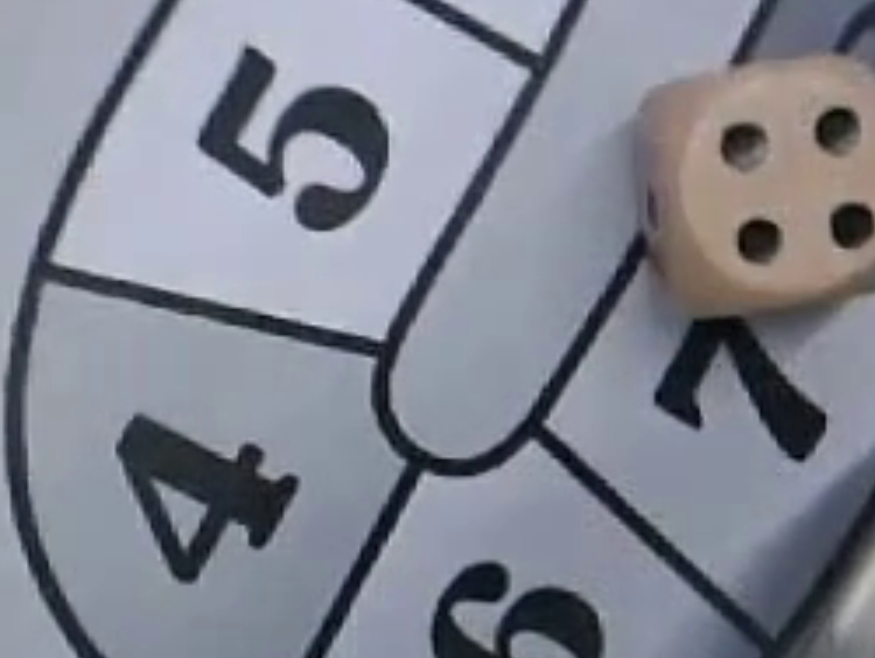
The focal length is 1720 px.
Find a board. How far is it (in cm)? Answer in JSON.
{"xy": [134, 103], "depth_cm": 22.1}
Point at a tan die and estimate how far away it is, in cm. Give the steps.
Location: (771, 166)
Edges: (758, 63), (794, 305)
Size in pixels = √((794 - 758)² + (305 - 63)²) = 245 px
Physical size ≈ 2.8 cm
Depth = focal length × physical size / size in pixels = 1720 × 2.8 / 245 = 19.7 cm
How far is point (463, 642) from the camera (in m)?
0.230
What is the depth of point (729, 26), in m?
0.229
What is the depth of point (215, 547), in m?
0.225
